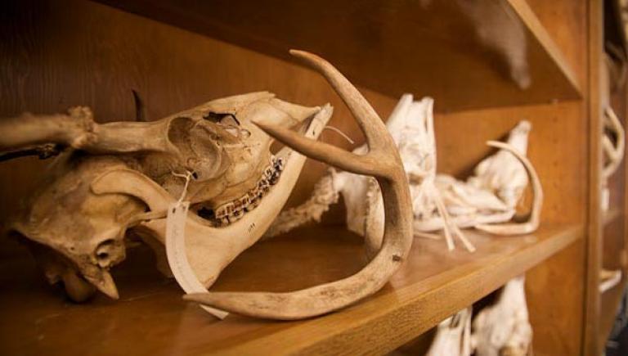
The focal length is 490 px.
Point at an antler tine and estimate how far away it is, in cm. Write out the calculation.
Location: (322, 150)
Opposite edges: (253, 122), (379, 173)
Apparent span = √((379 − 253)² + (173 − 122)²) = 136 px
Real span ≈ 9.9 cm
Distance from the camera = focal length × real span ÷ apparent span = 490 × 9.9 ÷ 136 = 35.7 cm
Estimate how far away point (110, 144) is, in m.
0.361
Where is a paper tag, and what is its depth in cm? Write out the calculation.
Location: (181, 255)
Opposite edges: (168, 206), (216, 317)
Apparent span = √((216 − 168)² + (317 − 206)²) = 121 px
Real span ≈ 9.1 cm
Distance from the camera = focal length × real span ÷ apparent span = 490 × 9.1 ÷ 121 = 36.9 cm
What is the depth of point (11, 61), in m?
0.516
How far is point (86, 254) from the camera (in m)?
0.345
